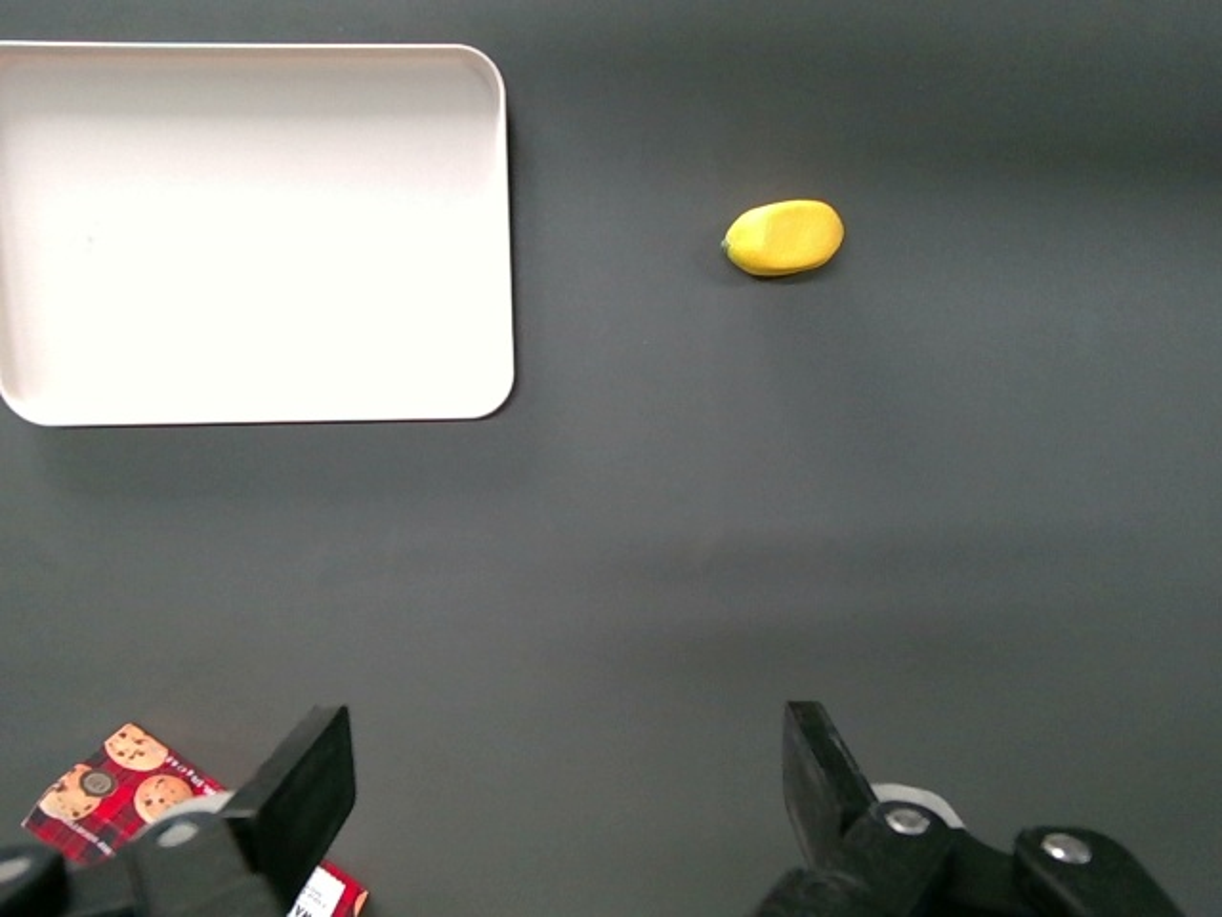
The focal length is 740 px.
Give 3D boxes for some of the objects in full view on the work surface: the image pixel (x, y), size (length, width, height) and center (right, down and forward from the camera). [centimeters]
- yellow lemon: [783, 237]; [8.5, 4.9, 3.0]; [12.8, -16.0, 54.6] cm

